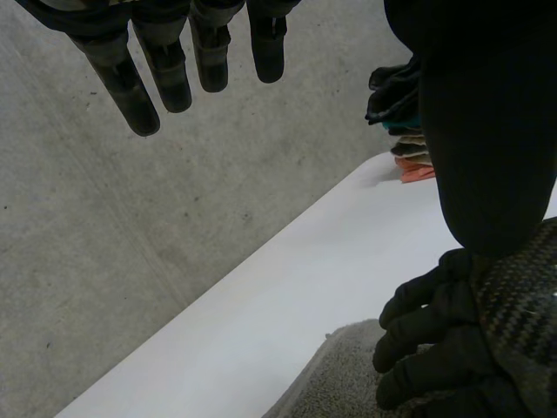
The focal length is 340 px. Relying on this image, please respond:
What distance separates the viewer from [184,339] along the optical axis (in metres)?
0.55

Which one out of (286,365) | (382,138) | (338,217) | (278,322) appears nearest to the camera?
(286,365)

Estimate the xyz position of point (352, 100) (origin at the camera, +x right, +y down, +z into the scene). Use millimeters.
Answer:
(209, -316, 967)

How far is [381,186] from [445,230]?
28.4 centimetres

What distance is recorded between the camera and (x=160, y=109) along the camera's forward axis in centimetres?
66.7

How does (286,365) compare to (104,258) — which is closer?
(286,365)

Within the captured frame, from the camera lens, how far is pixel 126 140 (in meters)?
0.63

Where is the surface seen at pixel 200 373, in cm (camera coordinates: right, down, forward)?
(-10.0, 20.4, 43.1)

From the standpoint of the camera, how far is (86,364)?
1.883 ft

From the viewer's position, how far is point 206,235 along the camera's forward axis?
70.6 centimetres

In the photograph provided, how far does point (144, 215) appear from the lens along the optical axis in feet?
2.10

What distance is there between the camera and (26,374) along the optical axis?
20.85 inches

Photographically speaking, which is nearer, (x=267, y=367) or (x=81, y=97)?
(x=267, y=367)

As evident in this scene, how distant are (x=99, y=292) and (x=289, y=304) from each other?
349 mm

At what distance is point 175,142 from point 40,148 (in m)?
0.23

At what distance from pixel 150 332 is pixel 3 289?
24.0 cm

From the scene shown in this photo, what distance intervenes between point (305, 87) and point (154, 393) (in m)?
0.74

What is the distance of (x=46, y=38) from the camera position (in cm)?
57.2

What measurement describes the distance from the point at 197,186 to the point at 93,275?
0.25 m

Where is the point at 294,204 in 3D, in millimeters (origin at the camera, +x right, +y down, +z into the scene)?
(37, -19, 835)

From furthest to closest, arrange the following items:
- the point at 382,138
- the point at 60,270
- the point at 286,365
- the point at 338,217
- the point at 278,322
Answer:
the point at 382,138 → the point at 338,217 → the point at 60,270 → the point at 278,322 → the point at 286,365

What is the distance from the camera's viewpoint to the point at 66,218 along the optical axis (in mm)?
571

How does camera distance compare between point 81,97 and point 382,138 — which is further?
point 382,138
